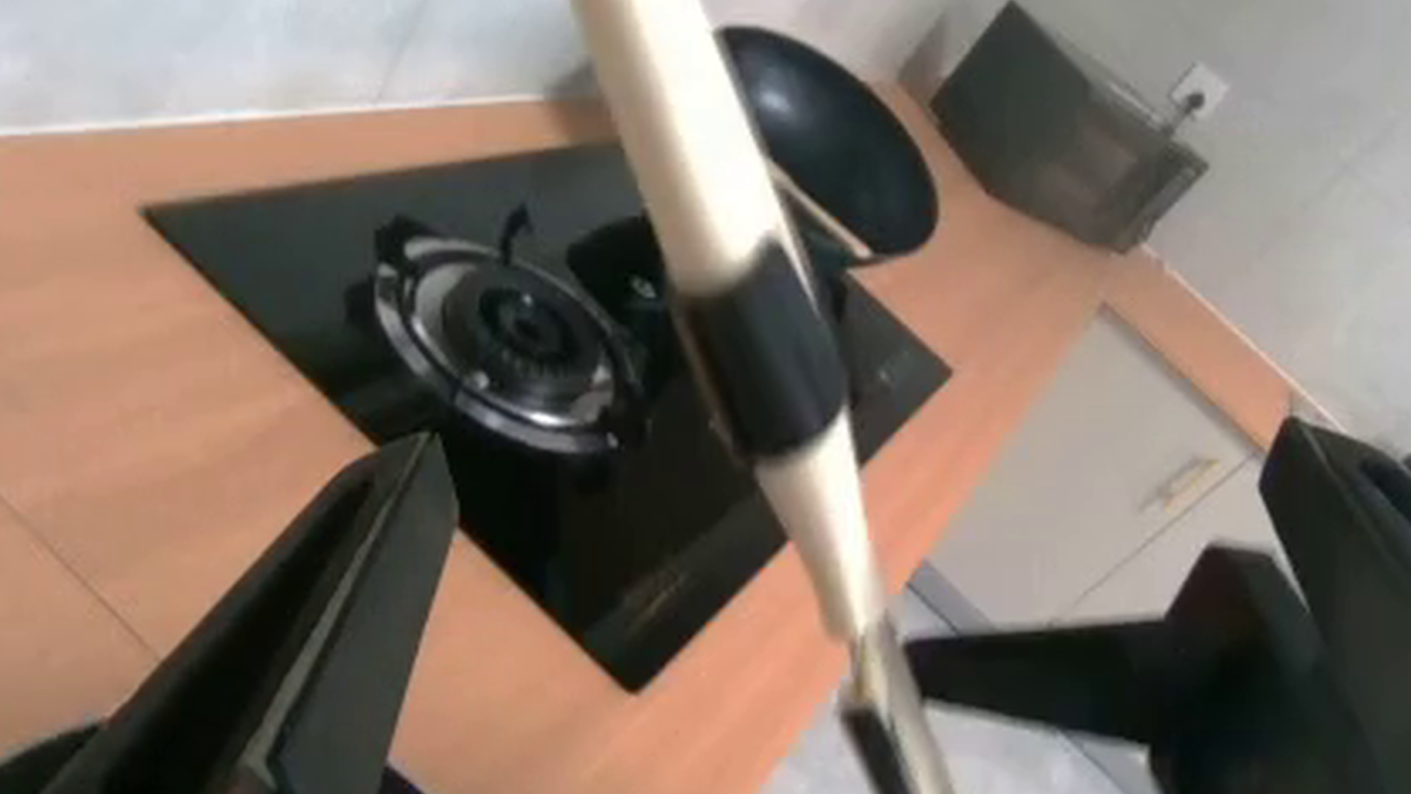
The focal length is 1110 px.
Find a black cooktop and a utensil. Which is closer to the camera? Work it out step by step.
Black cooktop: pixel (626, 528), depth ≈ 70.4 cm
Utensil: pixel (744, 309), depth ≈ 13.9 cm
Comparison: 13.9 < 70.4
Answer: utensil
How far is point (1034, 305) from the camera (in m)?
1.436
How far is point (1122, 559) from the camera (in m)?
2.059
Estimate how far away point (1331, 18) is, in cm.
180.1
